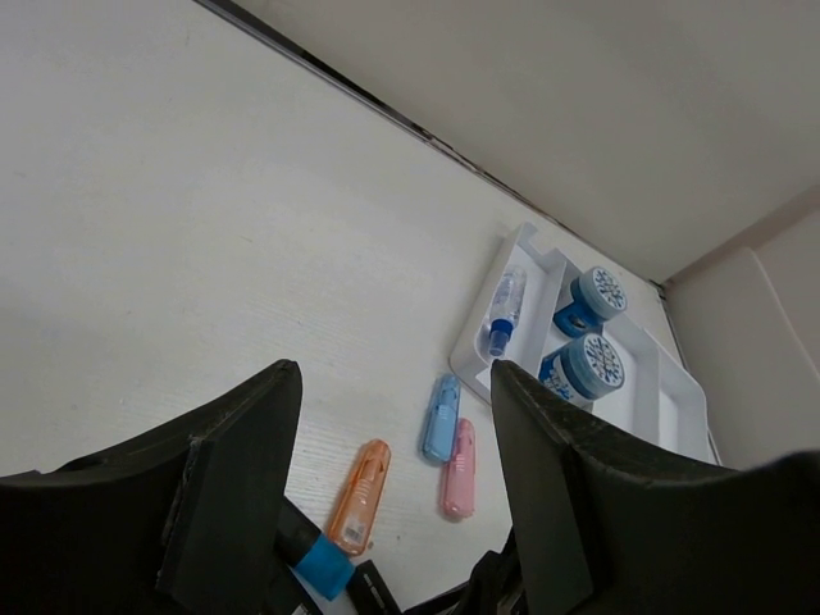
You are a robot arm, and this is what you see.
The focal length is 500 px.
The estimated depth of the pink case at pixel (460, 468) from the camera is 0.409 metres.
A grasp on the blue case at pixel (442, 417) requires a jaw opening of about 0.027 metres.
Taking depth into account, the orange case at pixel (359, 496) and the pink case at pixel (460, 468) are 0.101 metres apart.
